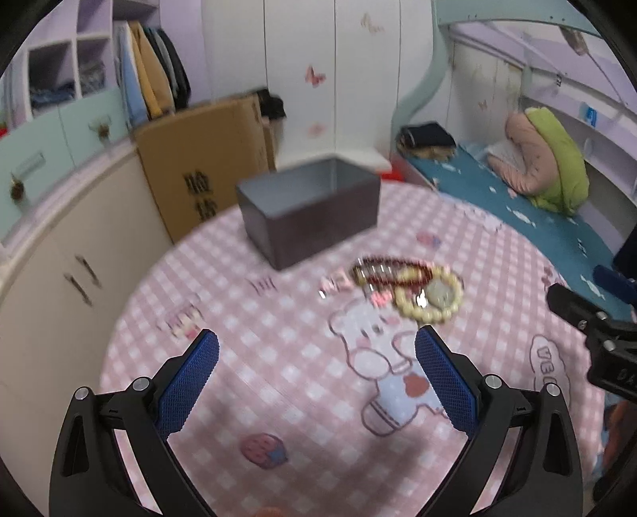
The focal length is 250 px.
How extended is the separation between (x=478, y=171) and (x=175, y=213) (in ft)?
5.360

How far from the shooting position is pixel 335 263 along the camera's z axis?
0.844ft

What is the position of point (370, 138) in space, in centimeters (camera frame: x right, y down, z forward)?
(36.8, -82.4, 142.7)

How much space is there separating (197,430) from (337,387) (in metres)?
0.112

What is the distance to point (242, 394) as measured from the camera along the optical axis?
161 mm

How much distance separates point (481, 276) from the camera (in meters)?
0.231

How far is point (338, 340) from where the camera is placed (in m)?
0.193

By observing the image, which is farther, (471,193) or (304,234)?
(471,193)

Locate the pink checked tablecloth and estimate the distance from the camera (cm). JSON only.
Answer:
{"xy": [303, 398], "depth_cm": 15.9}

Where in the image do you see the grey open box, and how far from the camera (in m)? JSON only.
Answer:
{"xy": [309, 215], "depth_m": 0.227}

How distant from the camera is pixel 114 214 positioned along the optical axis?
0.601m

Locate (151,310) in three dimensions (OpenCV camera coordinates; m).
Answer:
(-0.175, 0.049, 0.219)

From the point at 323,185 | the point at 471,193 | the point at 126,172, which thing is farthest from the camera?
the point at 471,193

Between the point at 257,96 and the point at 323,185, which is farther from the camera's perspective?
the point at 257,96

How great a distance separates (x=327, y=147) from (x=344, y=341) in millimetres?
1505

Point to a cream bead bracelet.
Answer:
(428, 306)

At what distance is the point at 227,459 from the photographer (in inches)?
4.82

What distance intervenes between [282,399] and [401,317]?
12.1cm

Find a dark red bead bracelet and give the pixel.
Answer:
(392, 271)

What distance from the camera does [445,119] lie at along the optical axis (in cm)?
130.7

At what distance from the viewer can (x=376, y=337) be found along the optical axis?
0.632 ft
